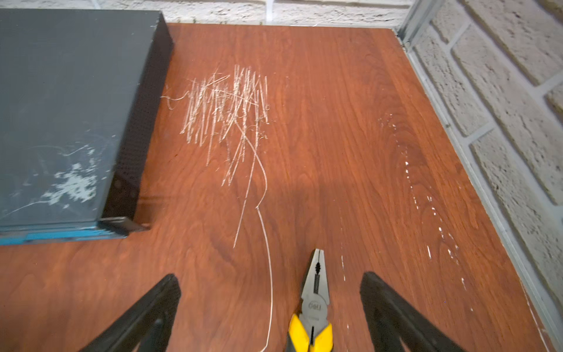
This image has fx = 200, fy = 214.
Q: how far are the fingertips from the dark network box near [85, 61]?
That's about 31.9 centimeters.
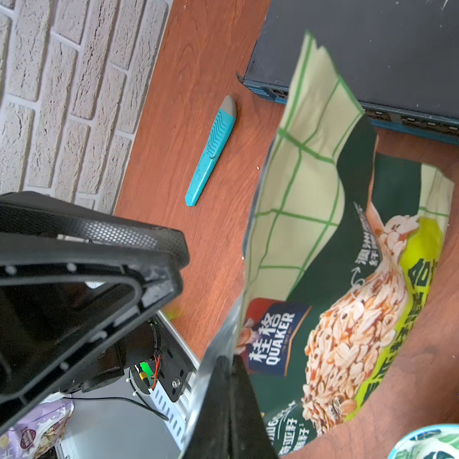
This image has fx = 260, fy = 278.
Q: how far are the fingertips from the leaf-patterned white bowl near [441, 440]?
That's about 20.7 centimeters.
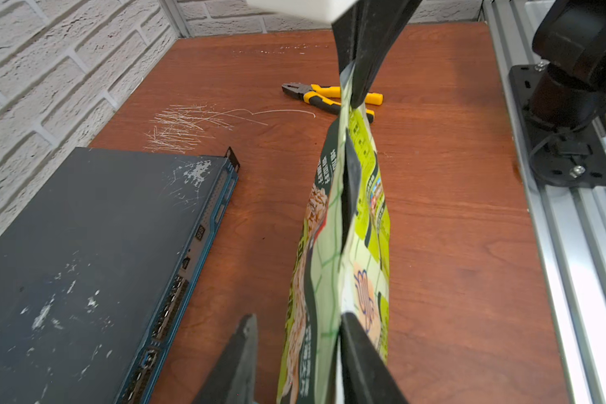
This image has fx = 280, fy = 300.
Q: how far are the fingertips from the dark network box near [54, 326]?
That's about 33.6 centimeters.
